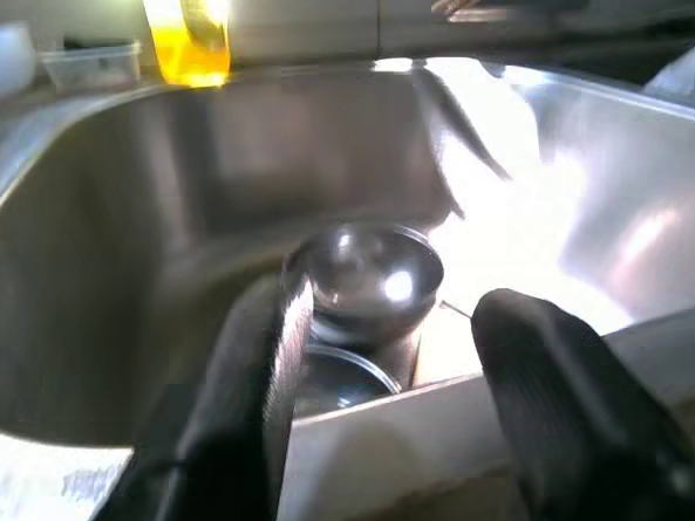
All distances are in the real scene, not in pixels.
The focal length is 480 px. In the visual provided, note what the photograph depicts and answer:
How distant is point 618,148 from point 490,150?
15.6cm

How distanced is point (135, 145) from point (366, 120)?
24.7cm

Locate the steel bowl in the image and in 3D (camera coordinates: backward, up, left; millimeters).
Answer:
(368, 271), at (-474, -10, -22)

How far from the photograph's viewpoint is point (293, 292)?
0.296ft

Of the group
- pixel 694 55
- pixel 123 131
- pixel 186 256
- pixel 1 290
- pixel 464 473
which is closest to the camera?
pixel 464 473

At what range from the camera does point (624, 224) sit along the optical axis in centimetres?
39.4

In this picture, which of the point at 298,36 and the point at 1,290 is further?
the point at 298,36

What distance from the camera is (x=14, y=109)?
1.330ft

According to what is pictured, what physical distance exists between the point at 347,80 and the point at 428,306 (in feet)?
0.89

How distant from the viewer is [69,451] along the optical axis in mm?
112

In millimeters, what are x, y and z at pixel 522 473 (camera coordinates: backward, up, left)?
(-78, -35, -29)

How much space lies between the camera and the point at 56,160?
32.8 cm

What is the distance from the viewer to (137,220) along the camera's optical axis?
0.43 metres

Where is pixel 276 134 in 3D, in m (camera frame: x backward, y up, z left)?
(-0.523, 0.138, 0.077)

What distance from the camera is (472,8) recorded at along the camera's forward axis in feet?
1.56

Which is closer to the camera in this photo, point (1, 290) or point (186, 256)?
point (1, 290)

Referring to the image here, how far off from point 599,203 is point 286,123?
0.33 metres

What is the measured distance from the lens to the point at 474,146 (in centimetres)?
53.8
